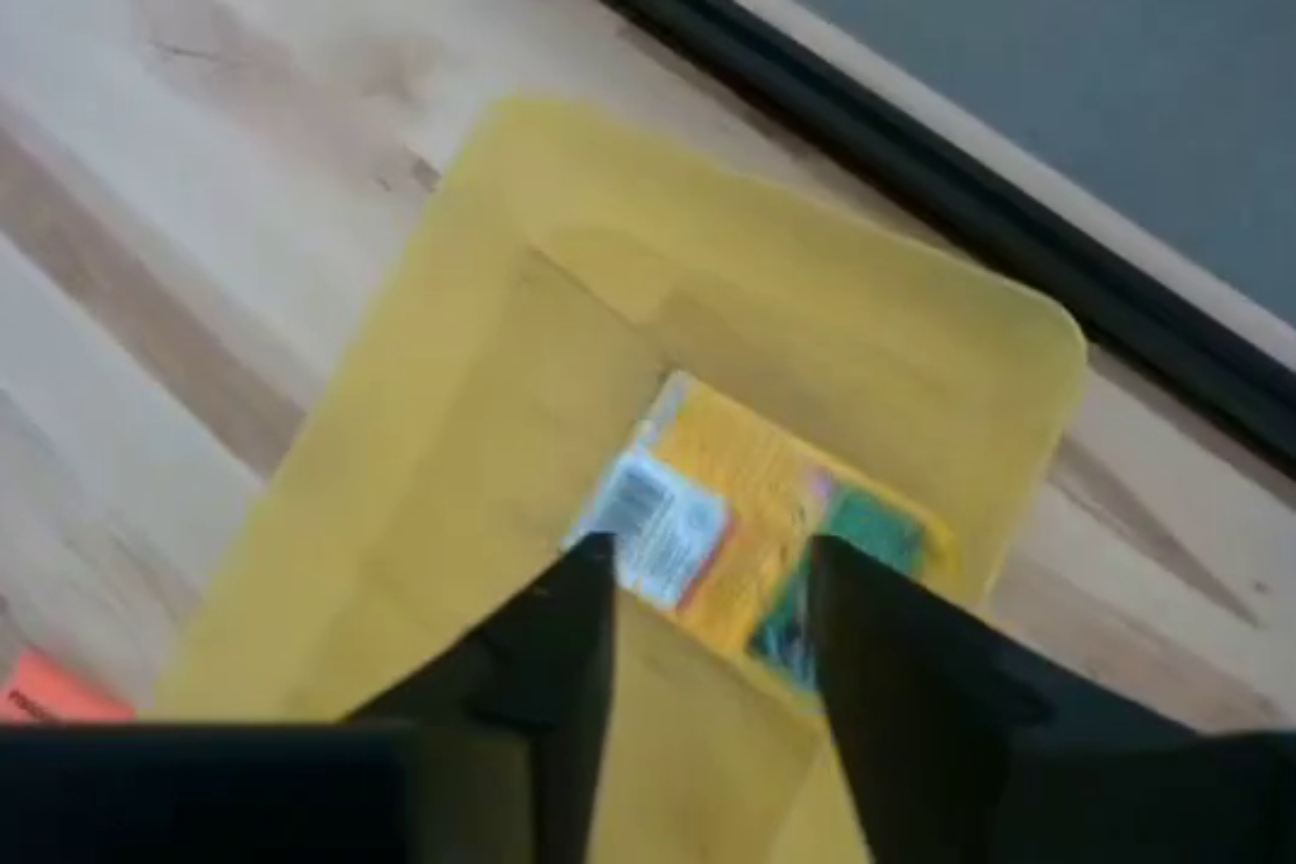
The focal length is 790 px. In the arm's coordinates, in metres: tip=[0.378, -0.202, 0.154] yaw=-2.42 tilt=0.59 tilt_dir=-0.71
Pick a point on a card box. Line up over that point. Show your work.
Card box: at (739, 556)
Where the gripper would land: (714, 593)
Offset right in the picture: about 0.008 m
Offset up in the picture: about 0.012 m
Picture right, in the arm's axes = (cos(yaw), sin(yaw)) = (cos(-2.42), sin(-2.42)) = (-0.751, -0.661)
Picture up, in the arm's axes = (-sin(yaw), cos(yaw)) = (0.661, -0.751)
Move = offset right * picture right + offset up * picture up = 0.008 * (-0.751, -0.661) + 0.012 * (0.661, -0.751) = (0.002, -0.014) m
New position = tip + move = (0.378, -0.202) + (0.002, -0.014) = (0.380, -0.216) m
Length of the move = sqrt(0.002^2 + (-0.014)^2) = 0.014 m
Lined up before moving (within 0.02 m)? 0.014 < 0.02, so yes
